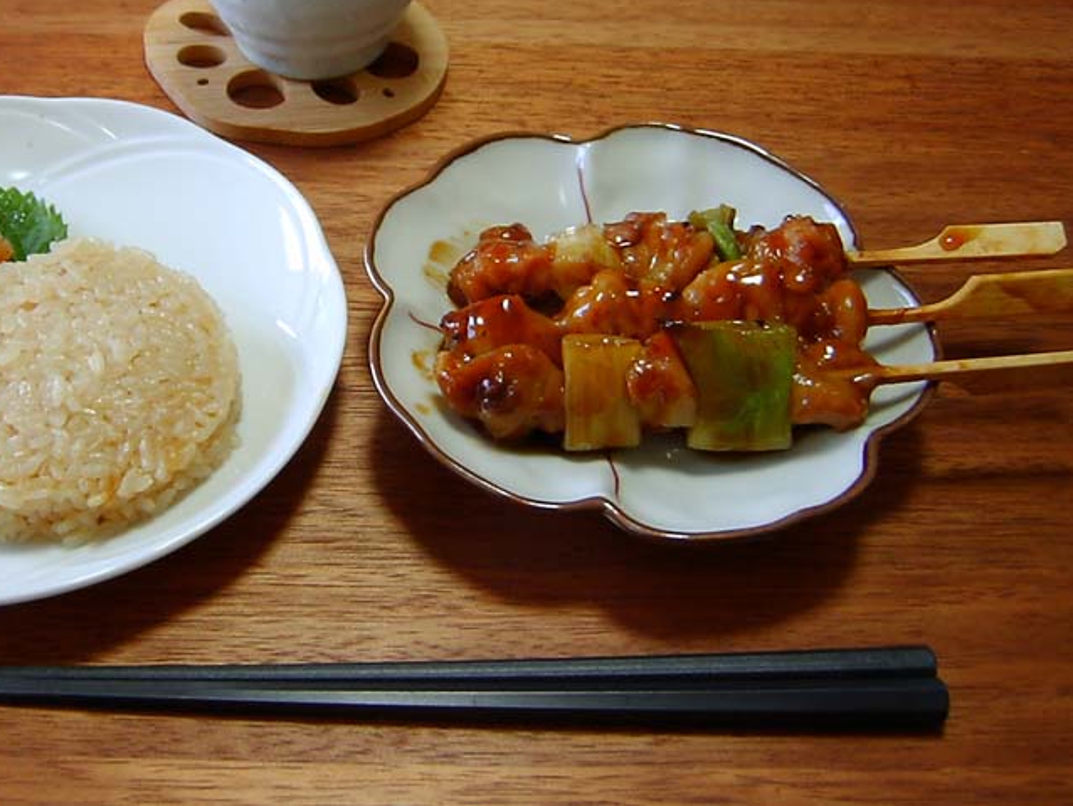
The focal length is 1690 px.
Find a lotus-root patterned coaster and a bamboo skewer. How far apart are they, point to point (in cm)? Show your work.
Lotus-root patterned coaster: pixel (286, 100), depth ≈ 46.9 cm
Bamboo skewer: pixel (993, 369), depth ≈ 36.3 cm
Offset in the image plane ≈ 16.9 cm
Depth offset = 46.9 - 36.3 = 10.6 cm
Distance = √(offset in the image plane² + depth offset²) = √(16.9² + 10.6²) = 19.9 cm
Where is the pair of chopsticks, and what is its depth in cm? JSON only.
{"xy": [481, 689], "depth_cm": 33.7}
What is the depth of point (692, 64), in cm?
49.1
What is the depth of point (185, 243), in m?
0.42
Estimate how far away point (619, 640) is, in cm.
35.0
